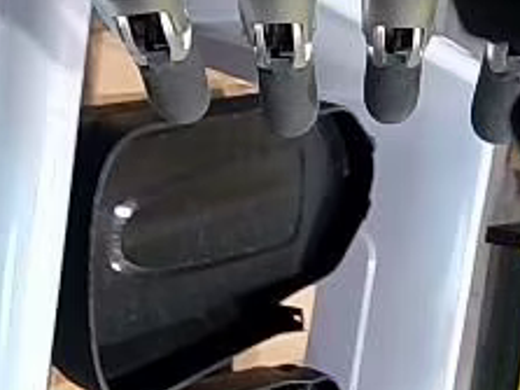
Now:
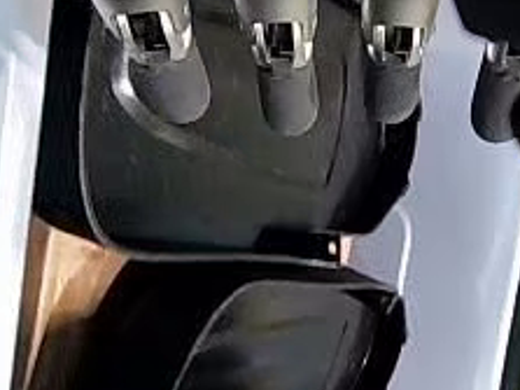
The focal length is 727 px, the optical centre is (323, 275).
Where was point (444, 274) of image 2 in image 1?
[407, 286]
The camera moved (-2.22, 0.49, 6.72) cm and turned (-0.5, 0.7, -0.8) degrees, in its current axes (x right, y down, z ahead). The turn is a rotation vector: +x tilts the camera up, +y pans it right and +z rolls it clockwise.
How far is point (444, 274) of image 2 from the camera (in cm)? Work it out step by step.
Same point in image 1: (407, 286)
Lens distortion: small
Without the rotation = (407, 286) rotated by (0.5, -0.7, 0.8) degrees = (398, 281)
Parallax in x = 398 - 444 = -46 px
Pixels from centre = 398 - 323 = 75 px
Depth = (focal length · move right - pixels from centre · move ahead) / parallax = (727 · (-2.22) - 75 · 6.72) / (-46) = (-1613.94 - 504) / (-46) = -2117.94 / (-46) = 46.0 cm
